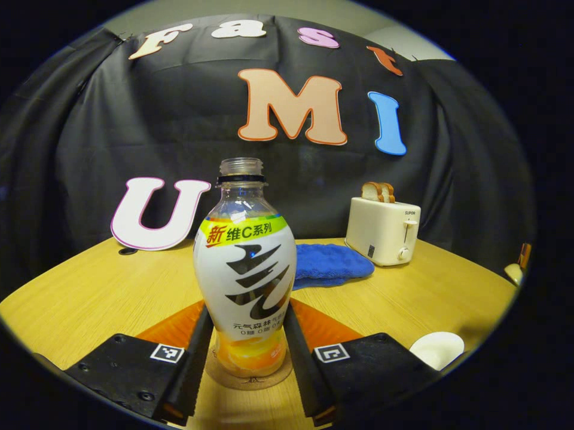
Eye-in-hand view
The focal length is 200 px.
### What is the distance between the camera and point (327, 116)?
0.536 m

### What is the distance between the camera and point (249, 123)?
0.484 m

### What is the distance between the camera and point (333, 151)?
0.561 m

### What is the distance between the camera and point (310, 343)?
0.081 m

### What is the distance between the camera and point (199, 135)?
0.456 m

### What is the distance between the camera and point (229, 206)?
0.096 m

### What distance separates point (202, 166) from the camera?
0.480 m

### Length of the straight line joining point (229, 206) and point (199, 135)?
0.487 m

